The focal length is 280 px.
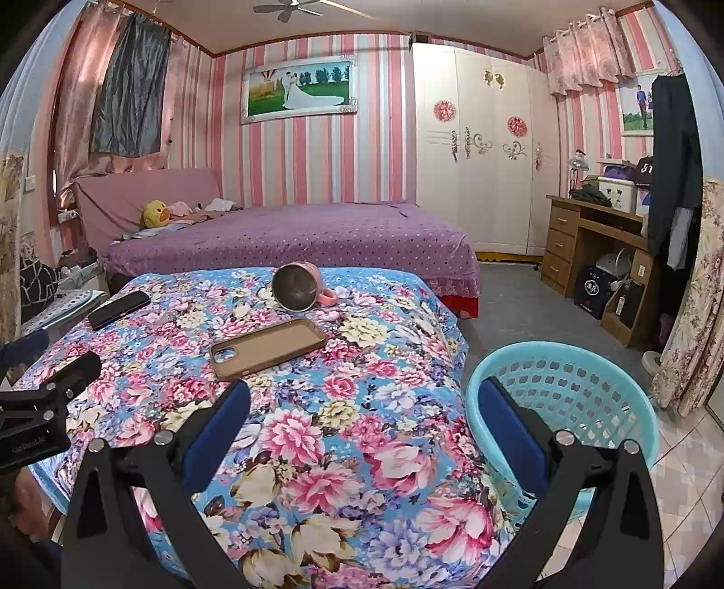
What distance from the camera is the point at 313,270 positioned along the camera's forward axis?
0.440m

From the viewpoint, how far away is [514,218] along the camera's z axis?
2374mm

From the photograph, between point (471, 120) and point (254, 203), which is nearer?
point (471, 120)

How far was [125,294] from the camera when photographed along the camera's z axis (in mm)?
491

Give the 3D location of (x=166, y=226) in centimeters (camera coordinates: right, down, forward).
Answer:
(-149.1, -54.2, 169.2)

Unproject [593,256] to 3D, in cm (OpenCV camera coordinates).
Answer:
(171.9, -30.5, 153.9)

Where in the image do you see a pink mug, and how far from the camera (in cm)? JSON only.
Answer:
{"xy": [299, 286], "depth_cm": 47.0}

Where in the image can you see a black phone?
[118,309]

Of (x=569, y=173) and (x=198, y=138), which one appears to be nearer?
(x=569, y=173)

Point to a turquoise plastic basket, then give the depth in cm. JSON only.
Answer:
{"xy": [574, 403], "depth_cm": 30.0}

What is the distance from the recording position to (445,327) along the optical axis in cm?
50.2

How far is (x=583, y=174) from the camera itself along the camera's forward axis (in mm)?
1780

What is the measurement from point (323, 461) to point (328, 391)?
0.079 metres

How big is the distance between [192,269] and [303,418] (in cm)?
121.8

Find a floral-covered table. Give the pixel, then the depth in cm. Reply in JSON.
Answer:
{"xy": [344, 452], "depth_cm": 20.6}

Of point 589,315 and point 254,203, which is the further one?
point 254,203

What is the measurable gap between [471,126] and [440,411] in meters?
2.641

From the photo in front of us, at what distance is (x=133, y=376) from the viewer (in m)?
0.263

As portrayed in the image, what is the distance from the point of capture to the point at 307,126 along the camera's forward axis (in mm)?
2612

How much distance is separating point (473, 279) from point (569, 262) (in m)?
1.211

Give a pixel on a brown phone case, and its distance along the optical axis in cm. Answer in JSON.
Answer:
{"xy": [268, 348], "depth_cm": 34.1}

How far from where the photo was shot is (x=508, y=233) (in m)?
2.440
